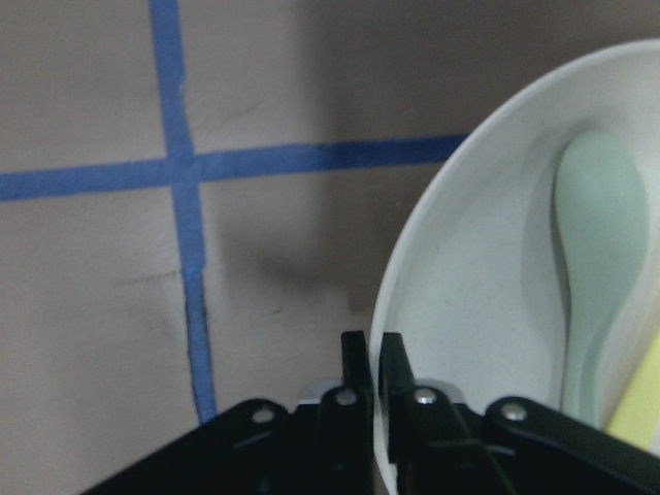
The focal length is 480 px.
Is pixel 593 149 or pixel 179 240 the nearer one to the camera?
pixel 593 149

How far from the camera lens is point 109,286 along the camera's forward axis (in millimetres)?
183

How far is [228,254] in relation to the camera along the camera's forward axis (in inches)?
7.29

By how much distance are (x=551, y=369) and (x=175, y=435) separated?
0.15 meters

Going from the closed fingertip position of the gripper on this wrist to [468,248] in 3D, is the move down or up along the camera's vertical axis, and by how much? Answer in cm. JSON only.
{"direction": "up", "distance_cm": 3.8}

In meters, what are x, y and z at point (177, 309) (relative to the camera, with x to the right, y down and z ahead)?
(-0.063, 0.025, 0.188)

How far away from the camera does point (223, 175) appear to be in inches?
7.03

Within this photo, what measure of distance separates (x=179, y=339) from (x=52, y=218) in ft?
0.21

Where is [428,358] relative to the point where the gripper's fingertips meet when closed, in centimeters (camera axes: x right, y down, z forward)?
(2.1, 0.1, 1.3)

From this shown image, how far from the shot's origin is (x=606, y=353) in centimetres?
18.8

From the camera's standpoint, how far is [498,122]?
0.471ft

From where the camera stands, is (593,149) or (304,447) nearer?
(304,447)

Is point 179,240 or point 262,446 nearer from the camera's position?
point 262,446

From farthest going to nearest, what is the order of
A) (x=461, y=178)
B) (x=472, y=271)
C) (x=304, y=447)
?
(x=472, y=271)
(x=461, y=178)
(x=304, y=447)

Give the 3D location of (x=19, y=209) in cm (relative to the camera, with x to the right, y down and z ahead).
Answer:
(-11.5, -1.3, 17.4)

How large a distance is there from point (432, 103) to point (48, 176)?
0.14 m

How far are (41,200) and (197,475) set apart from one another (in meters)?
0.13

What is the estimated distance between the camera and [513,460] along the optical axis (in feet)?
0.33

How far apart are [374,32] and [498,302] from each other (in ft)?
0.35

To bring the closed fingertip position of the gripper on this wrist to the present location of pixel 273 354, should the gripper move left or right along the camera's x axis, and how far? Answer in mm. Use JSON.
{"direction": "left", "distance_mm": 38}

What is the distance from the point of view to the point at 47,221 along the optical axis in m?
0.18

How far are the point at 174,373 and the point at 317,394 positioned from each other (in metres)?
0.10

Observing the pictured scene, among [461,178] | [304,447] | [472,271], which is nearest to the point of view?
[304,447]

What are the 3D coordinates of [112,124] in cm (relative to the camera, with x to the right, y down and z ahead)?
(-8.0, -4.3, 17.1)

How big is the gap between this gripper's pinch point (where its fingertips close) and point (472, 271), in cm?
4.8

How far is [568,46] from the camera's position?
0.595 feet

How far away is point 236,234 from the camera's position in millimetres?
184
